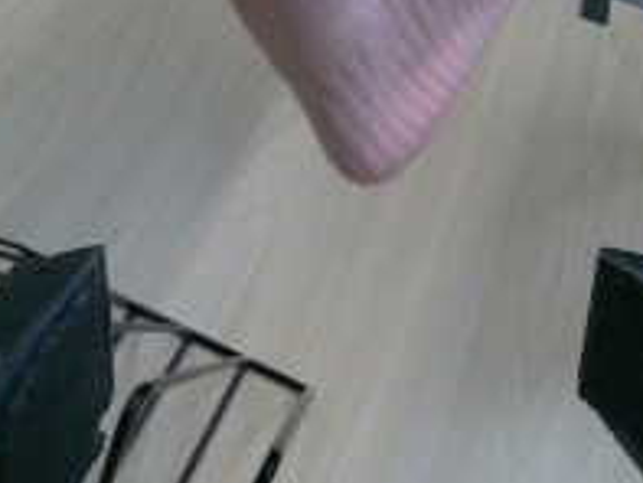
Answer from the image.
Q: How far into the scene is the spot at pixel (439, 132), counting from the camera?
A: 46.2 centimeters
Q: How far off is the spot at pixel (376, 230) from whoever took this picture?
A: 40.9 centimeters
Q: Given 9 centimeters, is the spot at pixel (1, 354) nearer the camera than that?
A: Yes
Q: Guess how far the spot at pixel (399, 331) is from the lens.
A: 37.5 centimeters
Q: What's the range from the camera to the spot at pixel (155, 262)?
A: 37.1 centimeters
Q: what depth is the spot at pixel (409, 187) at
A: 43.1 centimeters
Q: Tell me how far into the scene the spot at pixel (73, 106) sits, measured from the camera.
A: 42.1 centimeters
